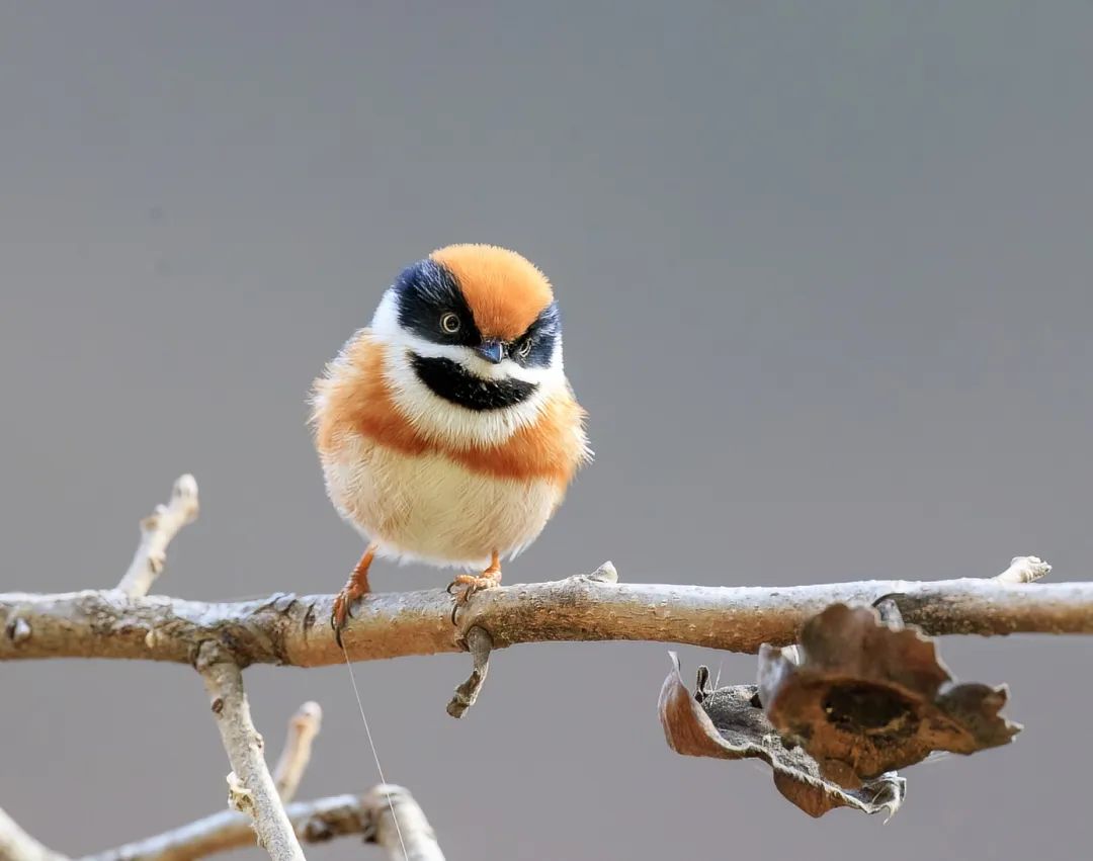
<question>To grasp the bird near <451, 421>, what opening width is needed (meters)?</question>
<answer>0.050 meters</answer>
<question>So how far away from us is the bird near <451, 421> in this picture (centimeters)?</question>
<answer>31.1 centimeters</answer>
